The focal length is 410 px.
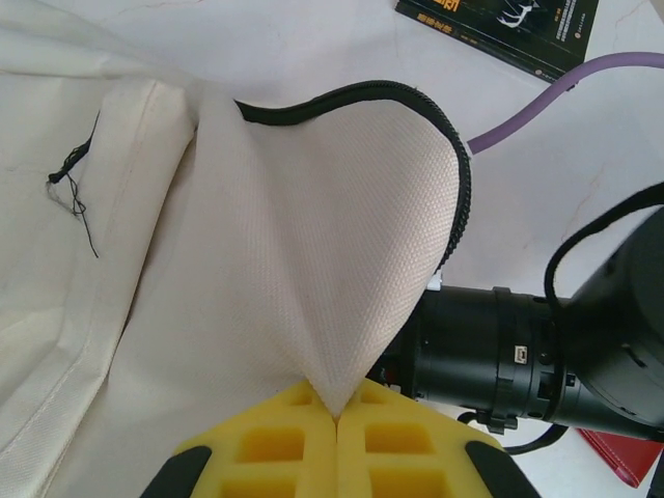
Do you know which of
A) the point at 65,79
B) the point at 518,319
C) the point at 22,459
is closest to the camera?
the point at 518,319

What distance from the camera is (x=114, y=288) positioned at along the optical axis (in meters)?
0.28

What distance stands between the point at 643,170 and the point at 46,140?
1.888 feet

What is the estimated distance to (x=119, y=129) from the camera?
0.960 ft

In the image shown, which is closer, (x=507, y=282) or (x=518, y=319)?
(x=518, y=319)

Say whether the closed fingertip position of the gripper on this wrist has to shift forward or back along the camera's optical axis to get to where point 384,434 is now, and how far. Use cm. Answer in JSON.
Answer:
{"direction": "back", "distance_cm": 2.1}

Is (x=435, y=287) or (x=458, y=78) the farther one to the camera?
(x=458, y=78)

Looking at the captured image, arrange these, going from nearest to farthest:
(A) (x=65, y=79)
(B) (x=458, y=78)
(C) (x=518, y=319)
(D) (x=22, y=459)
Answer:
(C) (x=518, y=319) → (D) (x=22, y=459) → (A) (x=65, y=79) → (B) (x=458, y=78)

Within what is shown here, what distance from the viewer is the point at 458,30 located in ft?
1.38

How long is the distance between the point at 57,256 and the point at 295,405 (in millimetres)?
302

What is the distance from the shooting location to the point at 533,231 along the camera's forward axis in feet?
1.29

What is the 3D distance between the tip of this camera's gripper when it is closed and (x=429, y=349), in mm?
90

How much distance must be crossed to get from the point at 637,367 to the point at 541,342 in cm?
5.4

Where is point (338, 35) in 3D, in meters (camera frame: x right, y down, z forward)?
(0.006, -0.210, 0.405)

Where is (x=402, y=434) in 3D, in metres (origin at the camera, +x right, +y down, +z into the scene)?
(0.012, 0.033, 0.072)

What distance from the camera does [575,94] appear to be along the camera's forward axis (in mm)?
438

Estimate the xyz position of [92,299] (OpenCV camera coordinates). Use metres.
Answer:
(-0.169, 0.037, 0.285)

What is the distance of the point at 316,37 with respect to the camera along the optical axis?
15.75 inches

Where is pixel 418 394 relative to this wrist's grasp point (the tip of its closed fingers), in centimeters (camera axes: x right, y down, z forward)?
(3.6, 3.1, 8.6)

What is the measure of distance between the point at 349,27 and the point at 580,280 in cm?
33.8

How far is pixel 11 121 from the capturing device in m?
0.33

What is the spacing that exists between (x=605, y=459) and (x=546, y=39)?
0.41 metres

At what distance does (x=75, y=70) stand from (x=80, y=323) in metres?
0.21

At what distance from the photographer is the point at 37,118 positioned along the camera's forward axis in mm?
332

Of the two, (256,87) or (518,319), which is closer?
(518,319)

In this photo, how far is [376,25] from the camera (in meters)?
0.41

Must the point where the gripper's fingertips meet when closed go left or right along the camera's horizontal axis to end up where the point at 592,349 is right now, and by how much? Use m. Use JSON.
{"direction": "right", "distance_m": 0.082}
